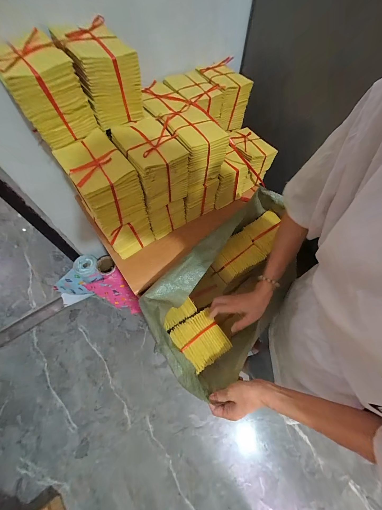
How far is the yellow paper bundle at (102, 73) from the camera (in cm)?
49.4
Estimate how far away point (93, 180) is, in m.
0.446
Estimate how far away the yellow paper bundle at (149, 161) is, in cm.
55.3
